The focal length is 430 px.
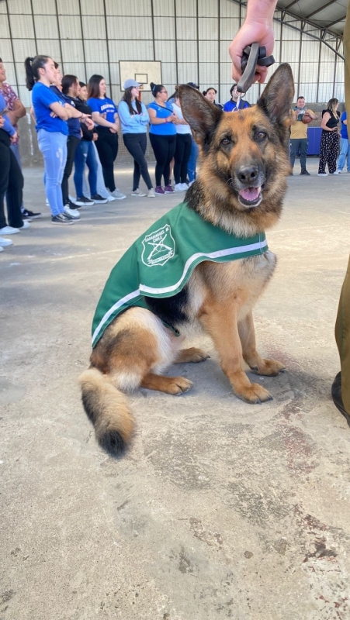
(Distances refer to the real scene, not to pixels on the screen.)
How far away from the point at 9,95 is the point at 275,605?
7.02m

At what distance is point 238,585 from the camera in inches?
47.6

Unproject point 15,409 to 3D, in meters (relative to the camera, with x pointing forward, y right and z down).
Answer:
(2.13, -0.79, 0.49)

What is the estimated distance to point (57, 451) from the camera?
71.5 inches

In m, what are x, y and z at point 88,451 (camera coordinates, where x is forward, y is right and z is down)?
(1.81, -0.36, 0.60)

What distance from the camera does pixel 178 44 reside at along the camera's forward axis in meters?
22.8

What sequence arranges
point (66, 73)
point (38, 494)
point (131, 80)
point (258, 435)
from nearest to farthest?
point (38, 494), point (258, 435), point (131, 80), point (66, 73)

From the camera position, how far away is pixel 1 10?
69.8 ft

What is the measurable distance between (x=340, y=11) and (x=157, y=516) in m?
28.2

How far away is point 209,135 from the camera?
221 cm

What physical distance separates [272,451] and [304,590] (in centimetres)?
60

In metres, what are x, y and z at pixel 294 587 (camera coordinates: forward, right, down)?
(1.20, 0.33, 0.77)

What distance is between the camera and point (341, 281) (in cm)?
371

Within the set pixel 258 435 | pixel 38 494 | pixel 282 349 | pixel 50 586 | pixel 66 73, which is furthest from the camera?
pixel 66 73

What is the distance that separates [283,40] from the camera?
24500 millimetres

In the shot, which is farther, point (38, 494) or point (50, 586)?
point (38, 494)

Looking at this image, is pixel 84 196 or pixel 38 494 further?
pixel 84 196

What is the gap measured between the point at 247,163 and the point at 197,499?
4.74 feet

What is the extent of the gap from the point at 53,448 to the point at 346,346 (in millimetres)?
1322

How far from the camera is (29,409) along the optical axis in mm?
2129

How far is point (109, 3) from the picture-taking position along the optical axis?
21.6 metres

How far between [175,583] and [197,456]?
57cm

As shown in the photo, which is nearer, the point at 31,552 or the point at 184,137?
the point at 31,552
